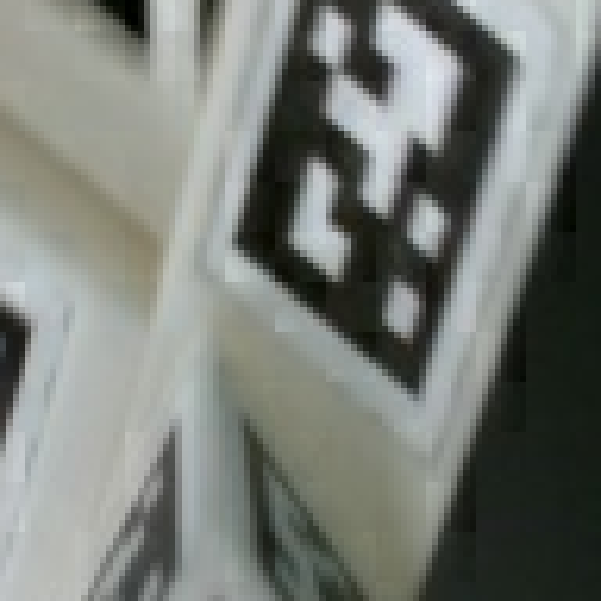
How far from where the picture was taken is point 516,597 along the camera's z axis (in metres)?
0.211

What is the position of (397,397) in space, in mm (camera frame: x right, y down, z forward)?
(9, 5, 95)

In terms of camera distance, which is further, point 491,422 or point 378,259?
point 491,422

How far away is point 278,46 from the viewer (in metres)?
0.089

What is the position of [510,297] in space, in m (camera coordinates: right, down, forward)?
(0.019, 0.000, 0.095)

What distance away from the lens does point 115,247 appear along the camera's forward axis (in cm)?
9.5

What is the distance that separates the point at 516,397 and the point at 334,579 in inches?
4.85

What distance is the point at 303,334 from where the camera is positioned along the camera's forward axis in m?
0.094

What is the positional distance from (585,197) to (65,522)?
0.433 feet

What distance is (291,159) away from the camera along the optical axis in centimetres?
9.1

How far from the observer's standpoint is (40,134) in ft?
0.319

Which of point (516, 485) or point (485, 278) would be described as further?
point (516, 485)

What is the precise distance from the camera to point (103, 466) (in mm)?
94

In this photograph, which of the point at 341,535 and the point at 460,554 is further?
the point at 460,554

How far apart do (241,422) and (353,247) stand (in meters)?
0.014

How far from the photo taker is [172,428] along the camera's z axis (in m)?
0.088

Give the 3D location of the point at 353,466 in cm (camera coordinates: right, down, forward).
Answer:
(0.5, 0.9, 9.6)

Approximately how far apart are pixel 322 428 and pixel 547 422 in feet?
0.395

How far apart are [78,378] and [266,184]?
0.021 metres

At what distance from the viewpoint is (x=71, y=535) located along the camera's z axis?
95 millimetres
